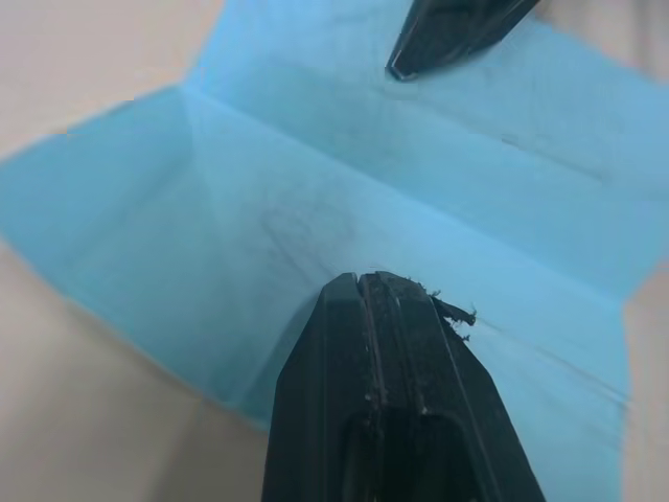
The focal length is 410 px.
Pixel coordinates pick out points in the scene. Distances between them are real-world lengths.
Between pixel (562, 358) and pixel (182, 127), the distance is 5in.
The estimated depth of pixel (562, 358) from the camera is 4in.
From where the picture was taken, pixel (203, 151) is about 4in away.
